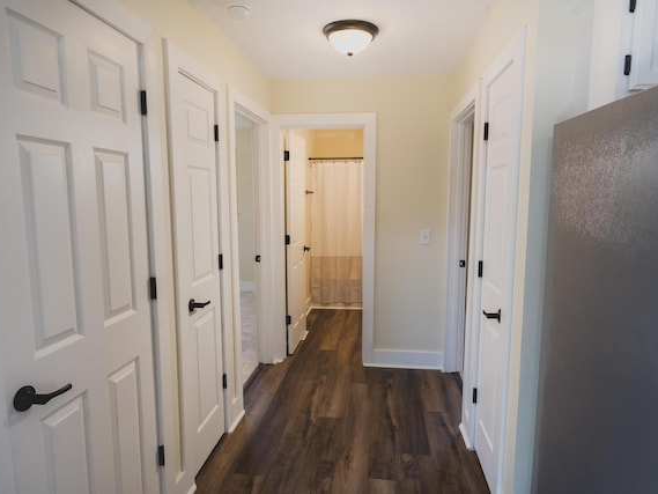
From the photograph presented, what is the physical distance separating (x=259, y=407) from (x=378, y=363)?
1.14m

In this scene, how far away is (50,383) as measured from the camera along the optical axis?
3.62 ft

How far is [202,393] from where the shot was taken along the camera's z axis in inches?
82.5

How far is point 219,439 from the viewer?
232 centimetres

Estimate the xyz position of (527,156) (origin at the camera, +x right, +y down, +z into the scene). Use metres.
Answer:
(0.76, -0.34, 1.45)

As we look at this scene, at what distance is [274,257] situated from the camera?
3299mm

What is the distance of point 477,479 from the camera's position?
6.54ft

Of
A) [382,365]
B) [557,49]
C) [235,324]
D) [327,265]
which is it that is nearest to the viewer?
[557,49]

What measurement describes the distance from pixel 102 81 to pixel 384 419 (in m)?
2.40

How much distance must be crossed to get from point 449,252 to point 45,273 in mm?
2687

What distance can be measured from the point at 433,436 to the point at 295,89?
2.76 metres

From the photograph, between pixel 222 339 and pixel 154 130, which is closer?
pixel 154 130

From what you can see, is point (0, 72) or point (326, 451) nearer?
point (0, 72)

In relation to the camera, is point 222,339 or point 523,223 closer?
point 523,223

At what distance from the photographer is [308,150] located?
15.3ft

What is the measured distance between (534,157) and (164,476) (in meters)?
2.01

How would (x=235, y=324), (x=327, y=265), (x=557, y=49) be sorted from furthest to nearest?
(x=327, y=265) → (x=235, y=324) → (x=557, y=49)

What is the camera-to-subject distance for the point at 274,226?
327cm

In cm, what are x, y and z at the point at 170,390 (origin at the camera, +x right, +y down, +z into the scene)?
(-71, 65, 175)

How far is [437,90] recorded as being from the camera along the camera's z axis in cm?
306

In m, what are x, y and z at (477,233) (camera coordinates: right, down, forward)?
(0.85, -0.08, 2.20)

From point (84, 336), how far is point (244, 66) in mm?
2028

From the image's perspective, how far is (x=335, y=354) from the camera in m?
3.63
